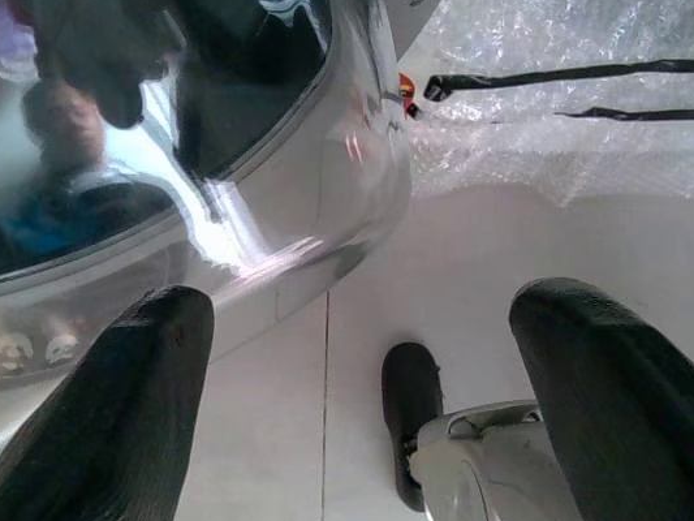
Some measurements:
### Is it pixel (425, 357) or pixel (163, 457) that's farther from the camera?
pixel (425, 357)

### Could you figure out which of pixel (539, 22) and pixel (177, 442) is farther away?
pixel (539, 22)

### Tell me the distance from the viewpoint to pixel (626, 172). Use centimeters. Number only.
52.7

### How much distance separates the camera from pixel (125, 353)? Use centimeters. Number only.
7.1

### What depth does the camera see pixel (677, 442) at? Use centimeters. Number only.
6.1

